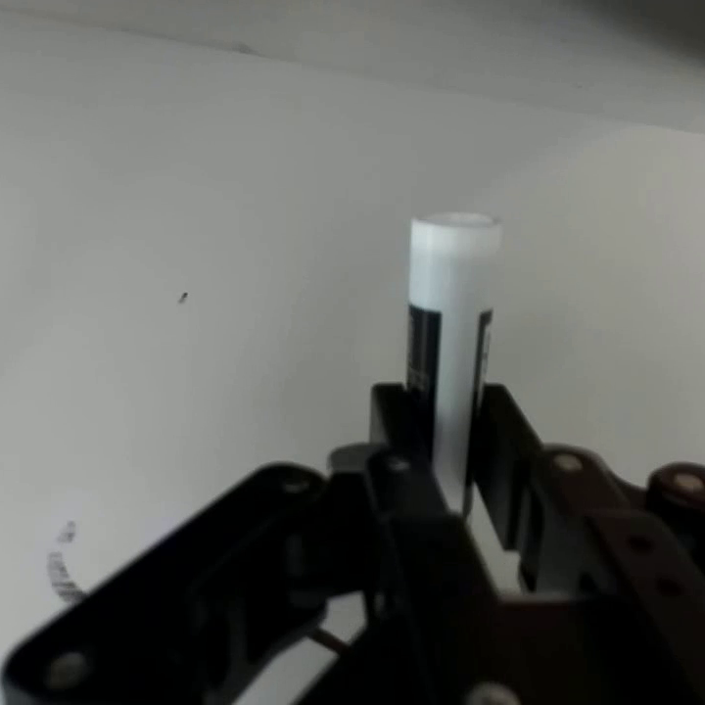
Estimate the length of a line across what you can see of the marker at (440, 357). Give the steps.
True span ≈ 1.7 cm
Opposite edges: (406, 353), (486, 363)
Apparent span = √((486 - 406)² + (363 - 353)²) = 81 px
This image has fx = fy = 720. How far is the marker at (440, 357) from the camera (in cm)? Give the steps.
Distance from the camera = focal length × true span / apparent span = 720 × 1.7 / 81 = 15.1 cm
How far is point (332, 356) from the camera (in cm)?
28.0
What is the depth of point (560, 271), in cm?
34.0
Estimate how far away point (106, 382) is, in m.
0.257
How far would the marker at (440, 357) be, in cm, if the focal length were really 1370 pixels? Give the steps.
Distance from the camera = focal length × true span / apparent span = 1370 × 1.7 / 81 = 28.8 cm
